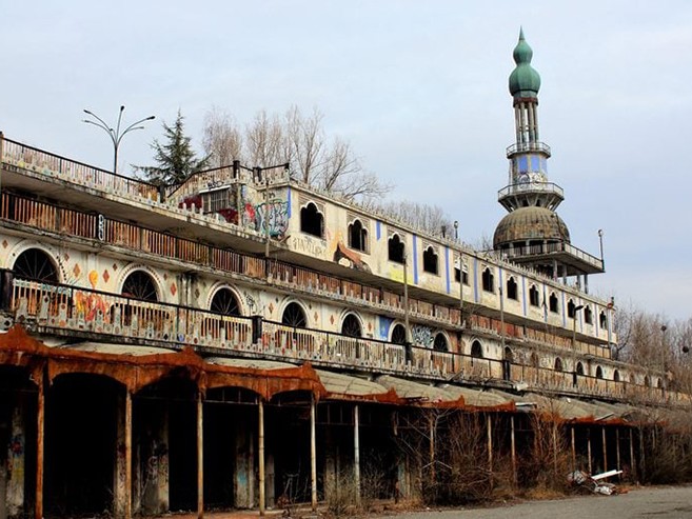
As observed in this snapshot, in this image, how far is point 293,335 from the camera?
29.4m

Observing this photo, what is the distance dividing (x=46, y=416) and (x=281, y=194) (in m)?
15.1

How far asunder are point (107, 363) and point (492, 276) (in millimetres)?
36339

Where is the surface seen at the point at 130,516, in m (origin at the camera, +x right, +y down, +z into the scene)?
(-4.11, 4.89, 17.87)

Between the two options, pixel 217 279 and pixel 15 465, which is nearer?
pixel 15 465

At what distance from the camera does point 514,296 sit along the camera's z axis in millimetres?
54414

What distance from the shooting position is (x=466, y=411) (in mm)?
28782

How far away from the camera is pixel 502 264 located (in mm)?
53150

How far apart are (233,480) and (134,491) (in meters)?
3.80

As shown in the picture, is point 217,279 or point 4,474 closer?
point 4,474

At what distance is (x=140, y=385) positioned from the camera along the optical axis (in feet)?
61.1

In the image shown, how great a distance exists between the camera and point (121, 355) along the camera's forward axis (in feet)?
60.6

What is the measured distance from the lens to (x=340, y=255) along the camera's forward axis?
1468 inches

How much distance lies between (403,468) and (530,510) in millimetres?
5901

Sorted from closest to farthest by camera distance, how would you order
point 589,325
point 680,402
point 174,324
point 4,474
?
point 4,474 < point 174,324 < point 680,402 < point 589,325

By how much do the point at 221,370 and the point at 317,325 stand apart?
582 inches

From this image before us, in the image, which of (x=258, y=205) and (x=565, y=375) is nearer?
(x=258, y=205)

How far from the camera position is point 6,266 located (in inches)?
896

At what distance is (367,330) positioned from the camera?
1537 inches

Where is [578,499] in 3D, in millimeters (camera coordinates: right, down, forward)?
(7287, 7519, 29653)

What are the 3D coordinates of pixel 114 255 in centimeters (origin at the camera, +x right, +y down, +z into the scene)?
(-639, -12, 2590)

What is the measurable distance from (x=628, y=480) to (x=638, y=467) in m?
1.05

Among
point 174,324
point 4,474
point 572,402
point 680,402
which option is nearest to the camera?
point 4,474
